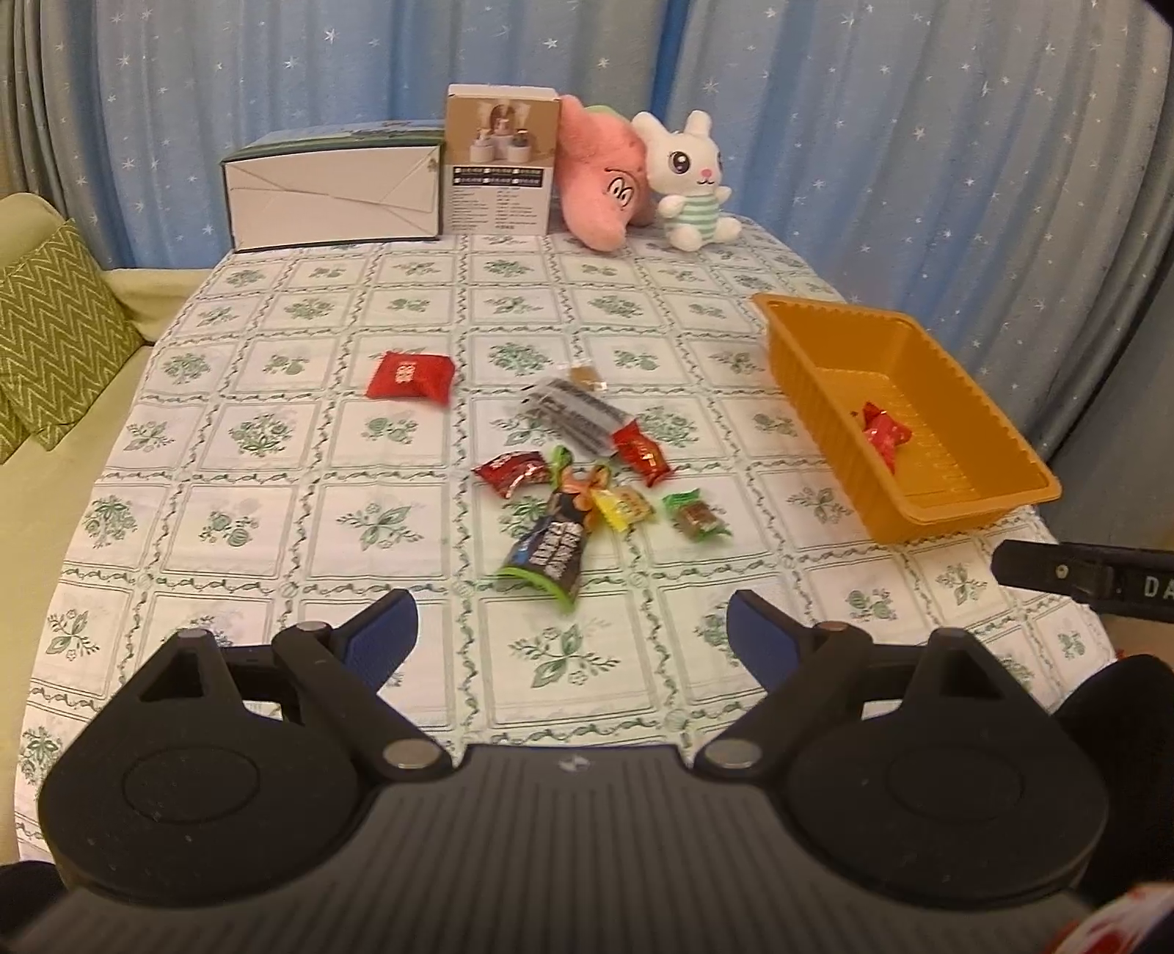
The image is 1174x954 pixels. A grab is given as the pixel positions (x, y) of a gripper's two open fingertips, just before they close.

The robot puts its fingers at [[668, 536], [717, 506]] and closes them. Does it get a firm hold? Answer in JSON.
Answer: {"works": true}

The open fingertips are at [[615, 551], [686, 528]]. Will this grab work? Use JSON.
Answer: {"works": false, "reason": "finger_hits_object"}

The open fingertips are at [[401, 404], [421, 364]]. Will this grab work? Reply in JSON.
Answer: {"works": true}

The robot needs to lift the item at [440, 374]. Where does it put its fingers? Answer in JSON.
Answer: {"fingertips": [[412, 412], [464, 359]]}

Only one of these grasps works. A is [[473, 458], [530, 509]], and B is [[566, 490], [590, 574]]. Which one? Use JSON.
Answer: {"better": "A", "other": "too_narrow"}

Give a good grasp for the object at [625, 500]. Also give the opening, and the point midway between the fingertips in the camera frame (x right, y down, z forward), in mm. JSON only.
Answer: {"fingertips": [[533, 506], [624, 555]], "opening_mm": 63, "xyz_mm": [3, 39, 323]}

